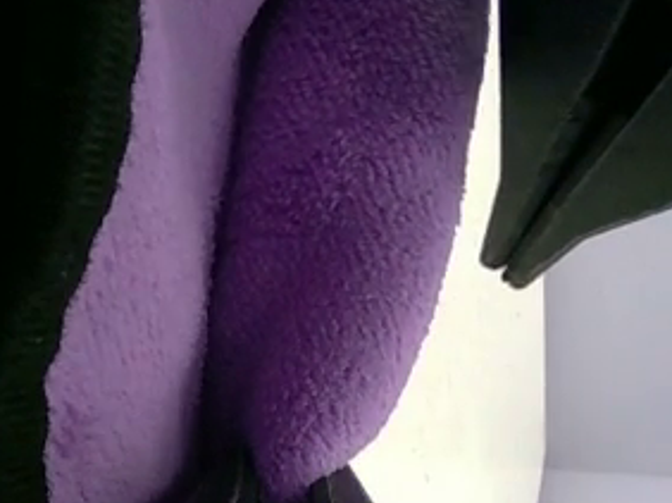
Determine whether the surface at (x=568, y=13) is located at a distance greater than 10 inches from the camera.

No.

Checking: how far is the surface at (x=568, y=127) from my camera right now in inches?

Roughly 6.0 inches from the viewpoint.

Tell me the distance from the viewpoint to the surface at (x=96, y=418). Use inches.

Roughly 4.3 inches.

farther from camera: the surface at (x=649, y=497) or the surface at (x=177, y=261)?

Looks like the surface at (x=649, y=497).

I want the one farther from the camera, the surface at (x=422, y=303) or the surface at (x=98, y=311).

Farther: the surface at (x=422, y=303)

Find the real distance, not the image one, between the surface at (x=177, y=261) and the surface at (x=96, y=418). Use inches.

I'd say 1.0 inches.

